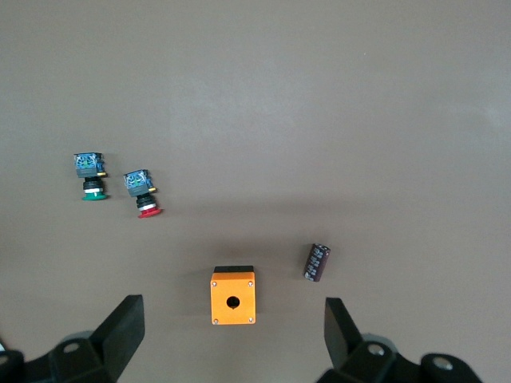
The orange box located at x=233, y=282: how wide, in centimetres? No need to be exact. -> 7 centimetres
